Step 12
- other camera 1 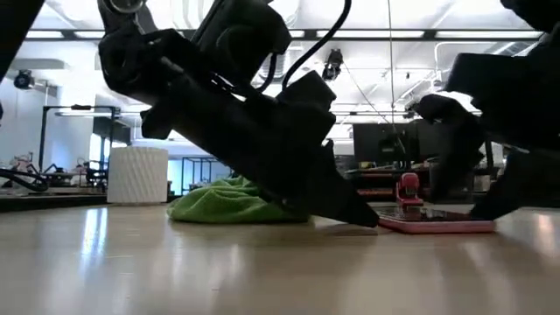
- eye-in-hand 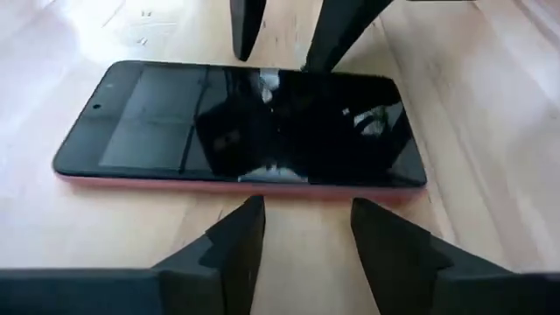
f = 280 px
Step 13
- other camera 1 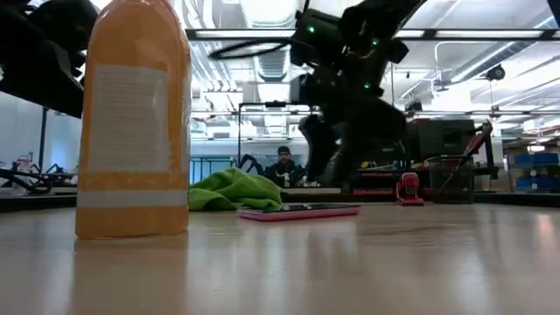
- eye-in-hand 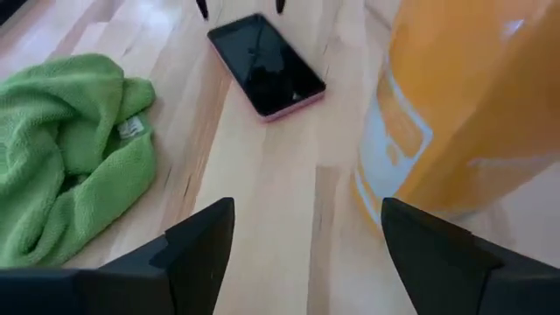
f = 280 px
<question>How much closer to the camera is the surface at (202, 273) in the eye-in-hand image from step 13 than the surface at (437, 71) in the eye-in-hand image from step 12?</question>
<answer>3.6 inches.</answer>
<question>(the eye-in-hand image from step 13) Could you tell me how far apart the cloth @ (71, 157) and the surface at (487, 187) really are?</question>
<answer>Roughly 11.0 inches.</answer>
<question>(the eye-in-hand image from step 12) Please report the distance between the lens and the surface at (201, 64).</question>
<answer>Roughly 5.7 inches.</answer>
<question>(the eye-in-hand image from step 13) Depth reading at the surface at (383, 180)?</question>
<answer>Roughly 5.8 inches.</answer>
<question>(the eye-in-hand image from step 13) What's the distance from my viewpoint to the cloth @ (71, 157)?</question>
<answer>Roughly 8.9 inches.</answer>
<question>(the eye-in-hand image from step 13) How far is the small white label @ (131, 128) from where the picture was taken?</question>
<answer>Roughly 10.4 inches.</answer>
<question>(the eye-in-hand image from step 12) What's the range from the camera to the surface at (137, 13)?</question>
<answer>Roughly 7.2 inches.</answer>
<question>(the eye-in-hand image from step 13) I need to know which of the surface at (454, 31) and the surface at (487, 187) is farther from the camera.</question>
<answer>The surface at (487, 187).</answer>
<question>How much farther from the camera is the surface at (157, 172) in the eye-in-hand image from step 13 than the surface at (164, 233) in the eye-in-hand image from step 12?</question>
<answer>5.7 inches.</answer>
